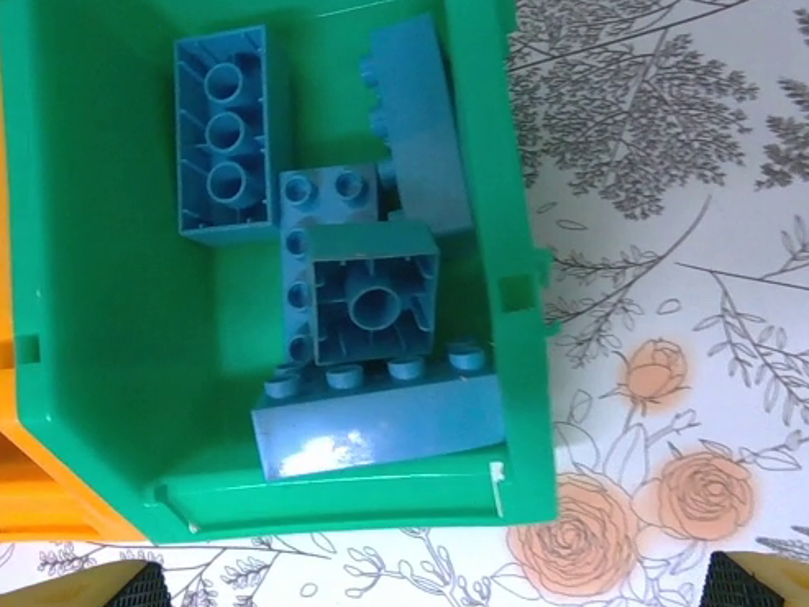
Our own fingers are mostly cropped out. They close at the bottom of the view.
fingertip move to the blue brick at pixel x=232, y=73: Left: 62 mm, then up: 64 mm, then forward: 150 mm.
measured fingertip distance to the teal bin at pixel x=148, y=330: 125 mm.
